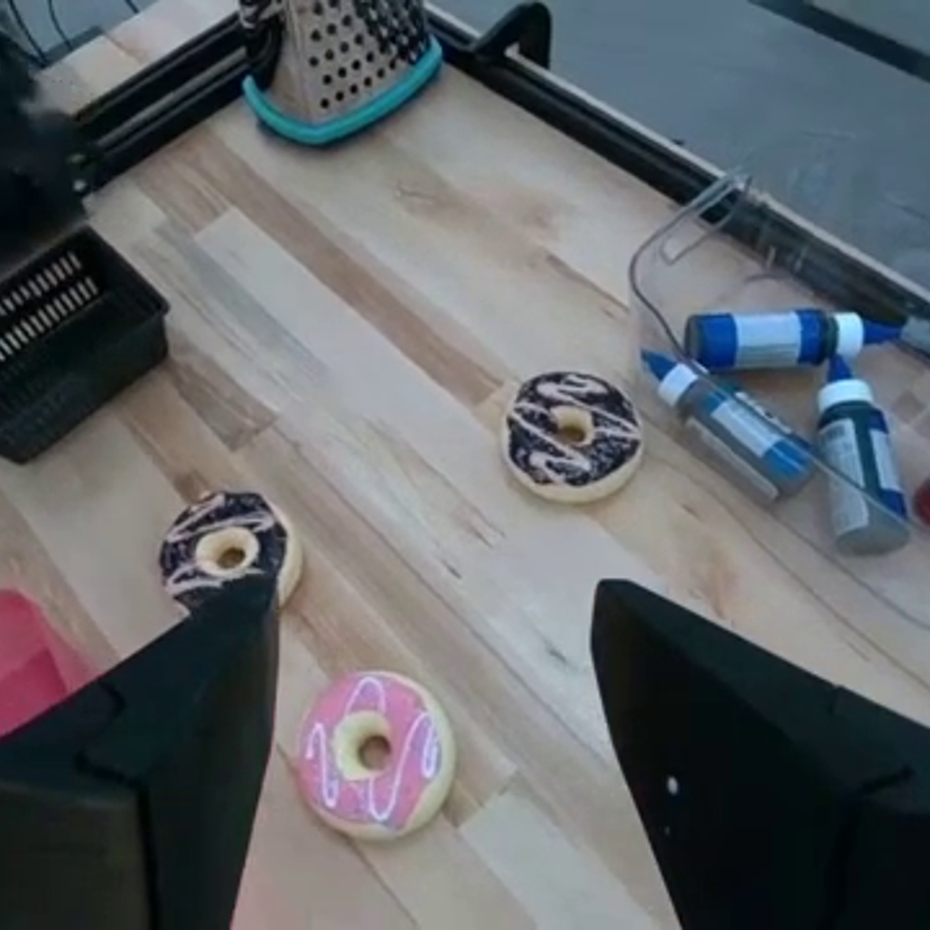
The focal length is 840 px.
If the pink frosted donut at <373, 802> were nudged slightly rightward in the image, would it get farther sideways from the chocolate donut at <574, 443>? No
Suppose a check flags an error unless the chocolate donut at <574, 443> sits left of the gripper from the camera's view. Would the check pass? No
